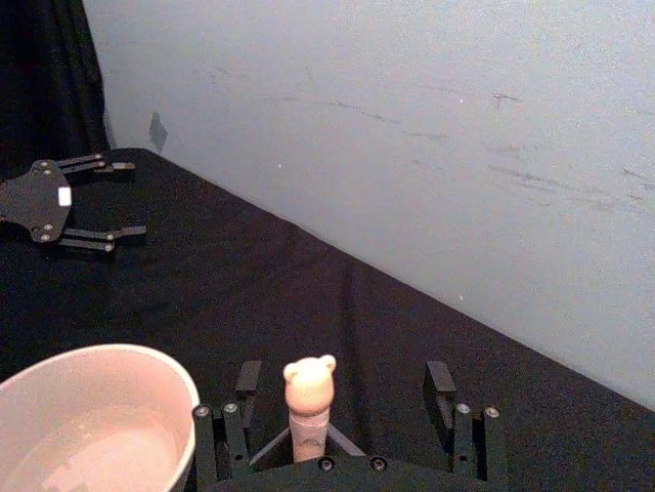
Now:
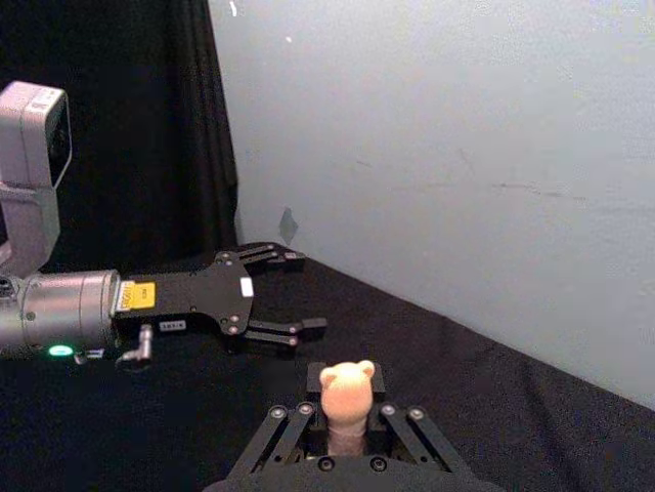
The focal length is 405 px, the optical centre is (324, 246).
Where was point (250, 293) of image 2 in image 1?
[67, 202]
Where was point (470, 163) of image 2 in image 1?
[313, 79]
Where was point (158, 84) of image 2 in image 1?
out of view
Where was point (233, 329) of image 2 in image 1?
[45, 237]
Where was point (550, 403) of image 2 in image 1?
[357, 296]
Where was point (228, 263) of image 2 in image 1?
[46, 173]
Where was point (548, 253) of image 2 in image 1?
[371, 170]
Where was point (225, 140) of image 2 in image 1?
[82, 26]
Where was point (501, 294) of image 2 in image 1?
[338, 206]
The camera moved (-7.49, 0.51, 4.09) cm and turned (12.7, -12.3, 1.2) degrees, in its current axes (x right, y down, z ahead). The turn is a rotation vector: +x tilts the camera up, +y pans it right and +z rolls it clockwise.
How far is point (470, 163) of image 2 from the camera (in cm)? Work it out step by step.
Same point in image 1: (313, 79)
Lens distortion: small
Corrected for the turn = (313, 79) rotated by (-12.7, 12.3, -1.2) degrees = (397, 175)
Parallax in x = 397 - 470 = -73 px
Pixels from centre = 397 - 324 = 73 px
Depth = (focal length * move right - pixels from centre * move ahead) / parallax = (405 * (-7.49) - 73 * 4.09) / (-73) = (-3033.45 - 298.57) / (-73) = -3332.02 / (-73) = 45.6 cm
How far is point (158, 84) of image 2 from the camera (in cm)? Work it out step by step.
Same point in image 1: out of view, so can't triangulate
Estimated depth ≈ 84.9 cm
